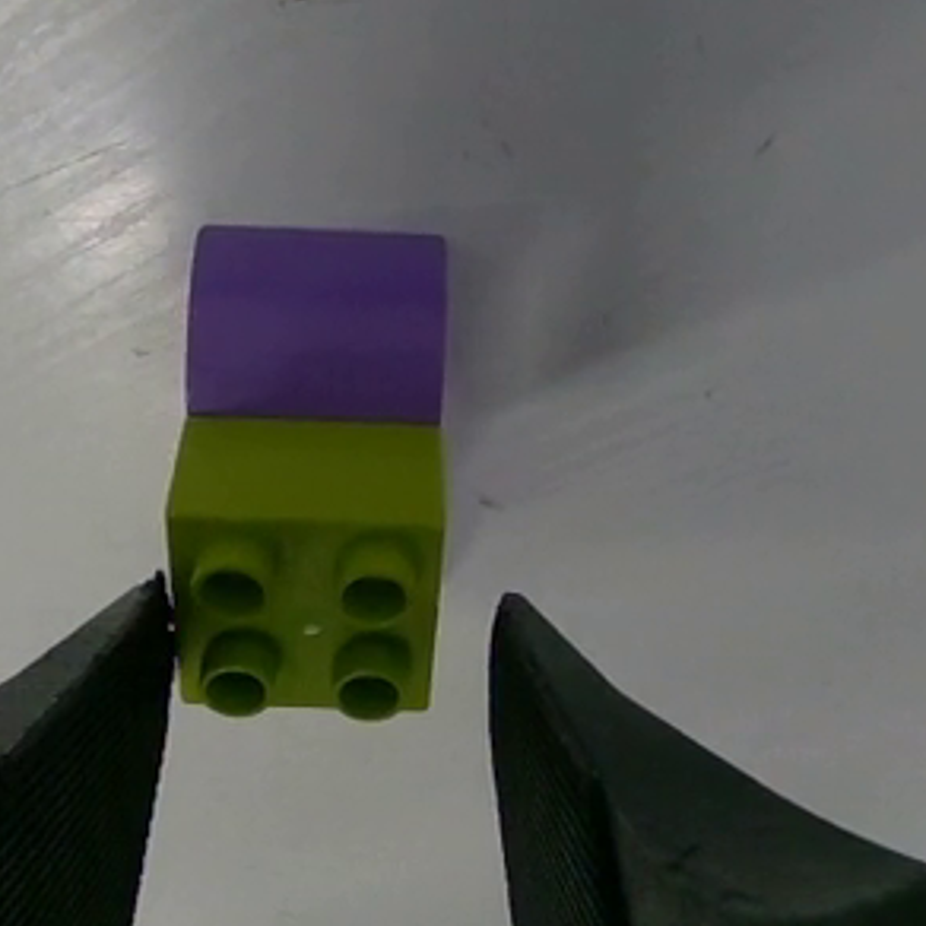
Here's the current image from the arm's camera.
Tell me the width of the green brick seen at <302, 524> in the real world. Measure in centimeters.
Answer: 3.0 cm
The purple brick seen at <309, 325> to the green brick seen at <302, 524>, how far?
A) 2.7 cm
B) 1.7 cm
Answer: A)
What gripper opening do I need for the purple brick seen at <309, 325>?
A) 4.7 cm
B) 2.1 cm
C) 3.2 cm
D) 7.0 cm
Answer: C)
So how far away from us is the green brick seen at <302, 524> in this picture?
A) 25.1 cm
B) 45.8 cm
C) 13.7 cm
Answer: C)
